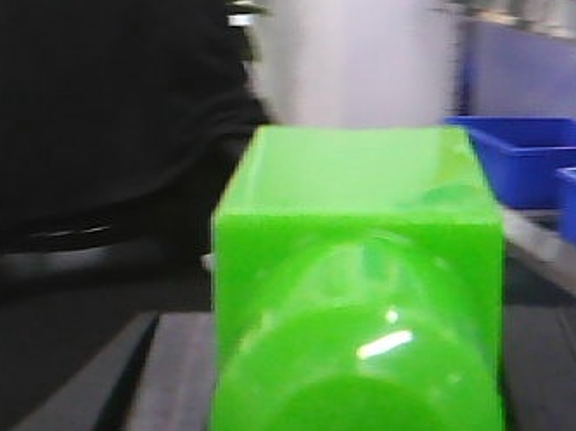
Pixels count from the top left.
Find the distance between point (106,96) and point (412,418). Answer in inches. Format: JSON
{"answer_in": 60.1}
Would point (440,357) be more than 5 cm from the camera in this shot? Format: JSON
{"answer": true}
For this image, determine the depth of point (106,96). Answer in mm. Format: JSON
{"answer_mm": 1546}
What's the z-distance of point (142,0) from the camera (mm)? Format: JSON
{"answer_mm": 1535}
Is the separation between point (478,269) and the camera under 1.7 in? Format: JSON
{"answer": false}
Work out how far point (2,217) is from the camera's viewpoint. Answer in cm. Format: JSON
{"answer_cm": 156.2}
